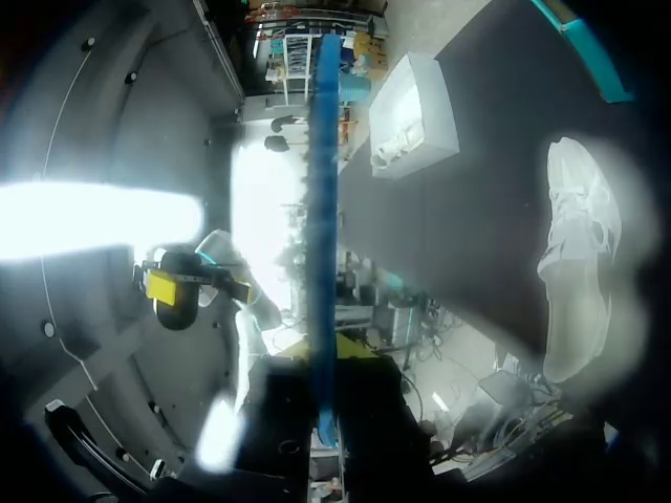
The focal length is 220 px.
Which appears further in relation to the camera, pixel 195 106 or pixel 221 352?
pixel 221 352

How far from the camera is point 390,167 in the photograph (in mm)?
633

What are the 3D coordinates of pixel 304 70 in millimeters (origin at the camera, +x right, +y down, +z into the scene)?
(-416, -3271, 2924)

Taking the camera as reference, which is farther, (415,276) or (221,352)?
(221,352)

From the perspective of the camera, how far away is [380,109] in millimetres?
636

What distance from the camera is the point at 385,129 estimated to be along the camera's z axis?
0.633 m

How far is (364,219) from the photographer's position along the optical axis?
125.9 centimetres

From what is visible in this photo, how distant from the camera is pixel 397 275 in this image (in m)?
0.835

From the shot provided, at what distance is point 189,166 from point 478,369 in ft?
16.333

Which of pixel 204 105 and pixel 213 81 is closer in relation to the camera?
pixel 213 81

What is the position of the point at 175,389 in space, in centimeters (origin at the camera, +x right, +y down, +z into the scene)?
(-244.9, 217.2, 242.9)

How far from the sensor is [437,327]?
167.5cm

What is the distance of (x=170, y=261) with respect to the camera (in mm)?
240

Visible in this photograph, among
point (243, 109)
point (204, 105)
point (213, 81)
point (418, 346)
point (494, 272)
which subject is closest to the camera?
point (494, 272)

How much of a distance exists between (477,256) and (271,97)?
5.640m

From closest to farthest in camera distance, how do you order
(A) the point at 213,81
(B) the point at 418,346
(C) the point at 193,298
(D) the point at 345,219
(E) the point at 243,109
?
(C) the point at 193,298 < (D) the point at 345,219 < (B) the point at 418,346 < (A) the point at 213,81 < (E) the point at 243,109

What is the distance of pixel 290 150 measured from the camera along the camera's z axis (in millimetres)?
4511

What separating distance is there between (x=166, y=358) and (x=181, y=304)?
136.86 inches

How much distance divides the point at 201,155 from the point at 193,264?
15.806ft

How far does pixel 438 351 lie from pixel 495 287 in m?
1.652

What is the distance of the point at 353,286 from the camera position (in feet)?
11.135

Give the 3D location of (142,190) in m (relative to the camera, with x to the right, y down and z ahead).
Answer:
(-2.561, -0.884, 2.153)

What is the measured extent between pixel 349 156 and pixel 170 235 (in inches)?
155.29
